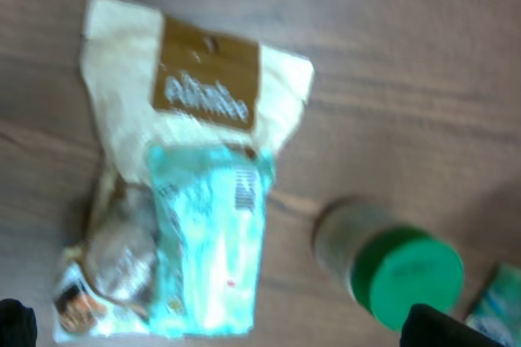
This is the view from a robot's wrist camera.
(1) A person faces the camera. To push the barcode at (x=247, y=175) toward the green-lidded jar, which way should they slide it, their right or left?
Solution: left
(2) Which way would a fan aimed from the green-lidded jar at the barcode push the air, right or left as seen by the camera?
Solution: left
